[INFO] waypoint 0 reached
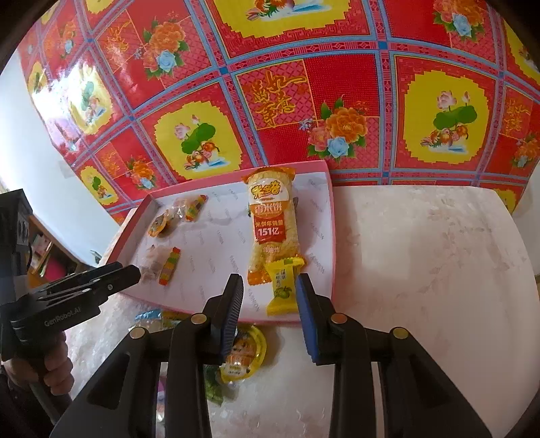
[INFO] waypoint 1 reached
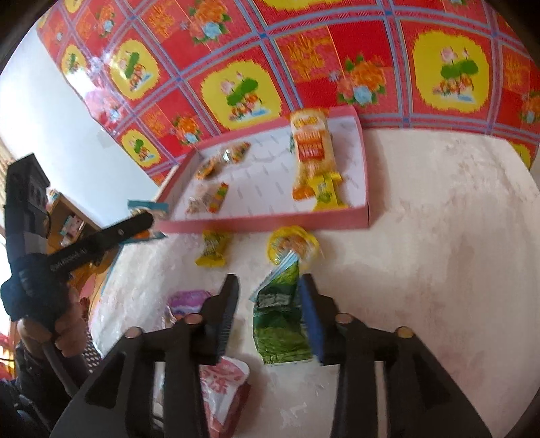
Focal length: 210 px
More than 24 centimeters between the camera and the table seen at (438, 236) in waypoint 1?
no
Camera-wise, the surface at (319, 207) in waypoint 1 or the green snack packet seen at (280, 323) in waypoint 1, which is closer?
the green snack packet seen at (280, 323) in waypoint 1
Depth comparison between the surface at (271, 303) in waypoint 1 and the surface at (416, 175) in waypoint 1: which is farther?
the surface at (416, 175) in waypoint 1
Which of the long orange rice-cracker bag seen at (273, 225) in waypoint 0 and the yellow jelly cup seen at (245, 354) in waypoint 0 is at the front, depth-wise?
the yellow jelly cup
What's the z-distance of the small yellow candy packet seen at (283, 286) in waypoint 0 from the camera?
15.0 centimeters
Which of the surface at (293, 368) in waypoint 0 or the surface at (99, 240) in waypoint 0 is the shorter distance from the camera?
the surface at (293, 368) in waypoint 0
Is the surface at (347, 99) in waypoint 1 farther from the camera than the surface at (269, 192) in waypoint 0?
yes
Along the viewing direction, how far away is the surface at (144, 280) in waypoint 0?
21.8 centimeters
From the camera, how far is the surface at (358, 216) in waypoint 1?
14.6 centimeters
